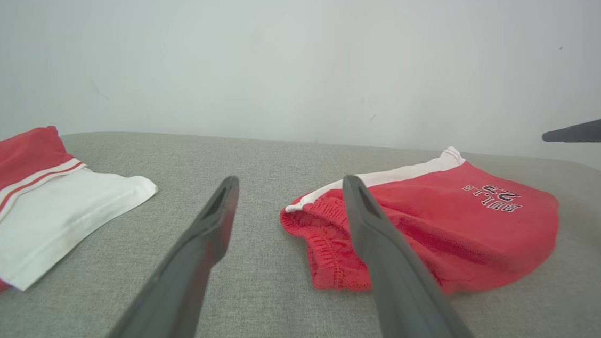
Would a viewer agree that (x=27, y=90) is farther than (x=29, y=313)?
Yes

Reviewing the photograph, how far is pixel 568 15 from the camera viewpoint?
524 millimetres

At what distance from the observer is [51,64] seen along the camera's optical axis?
472 millimetres

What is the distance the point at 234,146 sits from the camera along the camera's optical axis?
1.285 feet

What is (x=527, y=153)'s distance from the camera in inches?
27.18

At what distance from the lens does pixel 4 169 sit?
22.1 cm

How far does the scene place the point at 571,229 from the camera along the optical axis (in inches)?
11.74

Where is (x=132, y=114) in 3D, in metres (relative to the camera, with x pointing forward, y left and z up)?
(0.539, 0.364, 0.119)

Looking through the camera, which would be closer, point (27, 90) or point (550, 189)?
point (550, 189)

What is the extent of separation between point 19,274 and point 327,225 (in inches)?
9.26

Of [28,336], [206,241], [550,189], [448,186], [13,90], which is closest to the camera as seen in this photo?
[206,241]

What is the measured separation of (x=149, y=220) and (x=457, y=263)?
27.8 cm

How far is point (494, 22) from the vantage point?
0.52 meters

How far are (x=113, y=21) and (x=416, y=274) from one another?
0.62 meters

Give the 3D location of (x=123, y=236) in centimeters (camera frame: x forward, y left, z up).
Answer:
(21.9, 15.9, -6.0)

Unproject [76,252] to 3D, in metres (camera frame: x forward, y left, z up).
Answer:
(0.200, 0.189, -0.071)

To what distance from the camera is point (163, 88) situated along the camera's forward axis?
520mm

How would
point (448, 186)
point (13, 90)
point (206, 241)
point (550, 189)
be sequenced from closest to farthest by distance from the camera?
point (206, 241), point (448, 186), point (550, 189), point (13, 90)

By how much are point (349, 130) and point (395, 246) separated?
55.8 cm

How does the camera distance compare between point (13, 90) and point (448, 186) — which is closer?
point (448, 186)

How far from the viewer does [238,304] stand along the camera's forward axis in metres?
0.18

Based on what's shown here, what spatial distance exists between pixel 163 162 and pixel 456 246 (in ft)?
1.11

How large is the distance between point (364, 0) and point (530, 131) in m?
0.54
